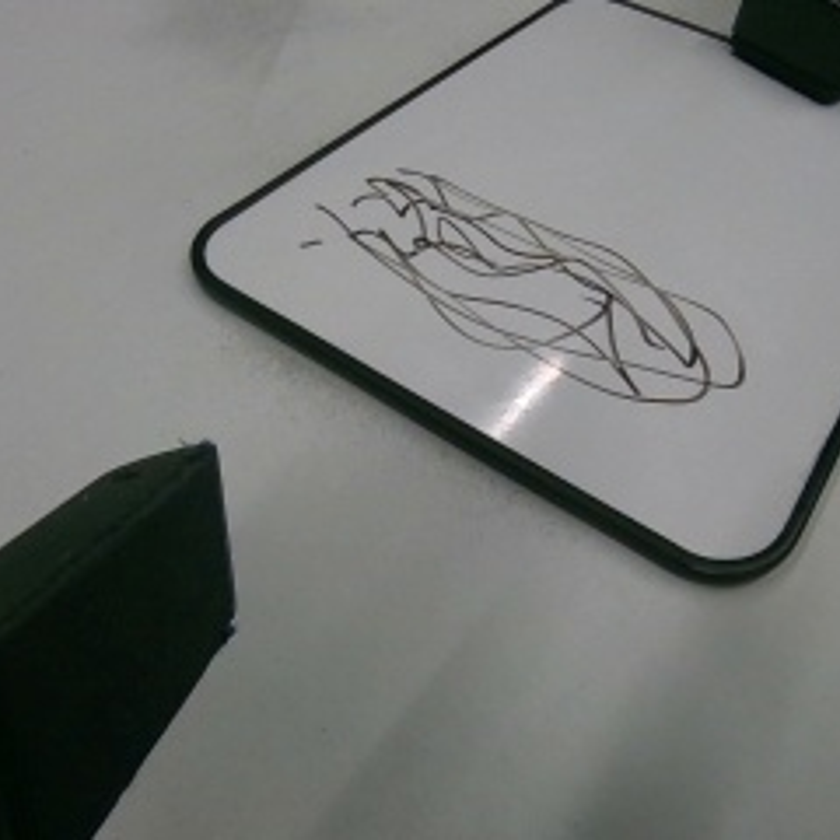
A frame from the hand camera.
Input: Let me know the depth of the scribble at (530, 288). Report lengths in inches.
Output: Approximately 7.6 inches
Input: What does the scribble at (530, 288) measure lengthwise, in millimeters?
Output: Approximately 115 millimeters
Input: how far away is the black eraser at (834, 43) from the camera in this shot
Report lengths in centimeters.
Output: Approximately 24.5 centimeters
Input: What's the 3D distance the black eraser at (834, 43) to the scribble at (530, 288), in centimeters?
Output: Approximately 14.2 centimeters
